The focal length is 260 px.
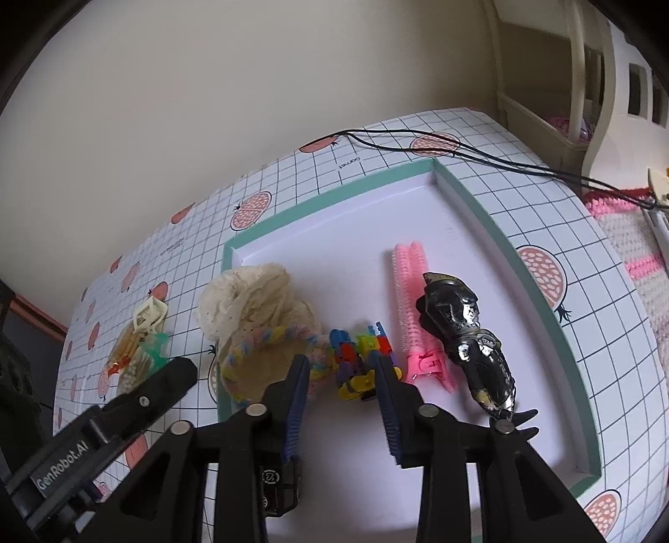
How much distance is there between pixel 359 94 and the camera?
1.073 feet

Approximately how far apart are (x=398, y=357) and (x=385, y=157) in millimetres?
244

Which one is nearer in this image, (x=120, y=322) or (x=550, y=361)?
(x=550, y=361)

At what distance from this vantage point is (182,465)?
0.157 feet

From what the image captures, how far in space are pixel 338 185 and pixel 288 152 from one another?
190mm

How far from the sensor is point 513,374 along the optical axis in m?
0.133

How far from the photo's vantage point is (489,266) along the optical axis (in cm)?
17.3

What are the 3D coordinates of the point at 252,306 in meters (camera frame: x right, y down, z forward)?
(-0.056, 0.008, 0.162)

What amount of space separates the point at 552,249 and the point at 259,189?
1.210 feet

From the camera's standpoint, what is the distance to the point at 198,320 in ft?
0.605

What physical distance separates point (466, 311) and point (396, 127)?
321 millimetres

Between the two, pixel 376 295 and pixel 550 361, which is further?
pixel 376 295

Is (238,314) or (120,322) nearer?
(238,314)

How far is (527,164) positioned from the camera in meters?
0.203

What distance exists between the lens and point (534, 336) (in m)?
0.136

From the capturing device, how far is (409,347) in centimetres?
14.4

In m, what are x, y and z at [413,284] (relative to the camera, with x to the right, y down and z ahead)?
(0.048, -0.007, 0.162)

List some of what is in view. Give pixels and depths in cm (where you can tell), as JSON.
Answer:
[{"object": "black cable", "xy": [460, 154]}, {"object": "pink hair clip", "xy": [412, 300], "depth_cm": 15.7}, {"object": "colourful brick toy", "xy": [360, 359], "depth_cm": 13.9}]
